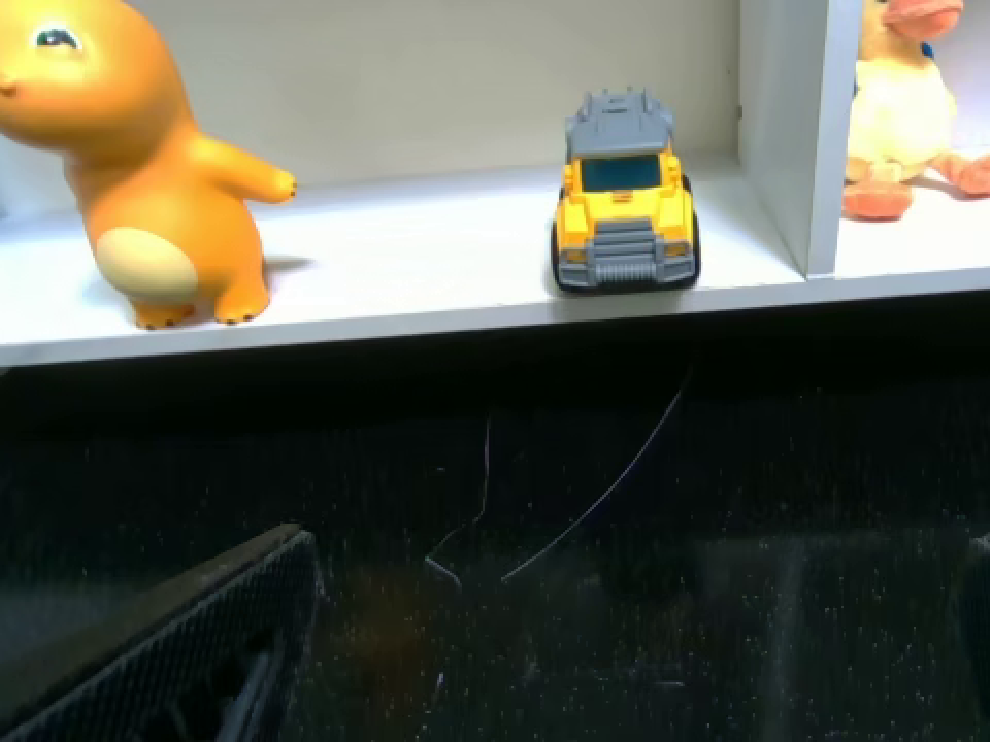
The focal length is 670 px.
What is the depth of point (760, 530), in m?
0.306
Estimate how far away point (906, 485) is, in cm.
32.3
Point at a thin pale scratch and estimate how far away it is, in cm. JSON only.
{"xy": [601, 497], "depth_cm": 33.2}
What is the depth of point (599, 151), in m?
0.288
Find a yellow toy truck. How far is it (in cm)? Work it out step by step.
Pixel: (625, 190)
Endpoints: (618, 94), (627, 291)
Apparent size = √((627 - 618)² + (291 - 94)²) = 197 px
Actual size ≈ 9.2 cm
Distance = focal length · actual size / apparent size = 670 · 9.2 / 197 = 31.3 cm
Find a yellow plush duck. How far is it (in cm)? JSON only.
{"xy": [904, 108], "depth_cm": 34.1}
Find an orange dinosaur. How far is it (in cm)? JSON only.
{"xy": [139, 165], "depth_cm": 27.6}
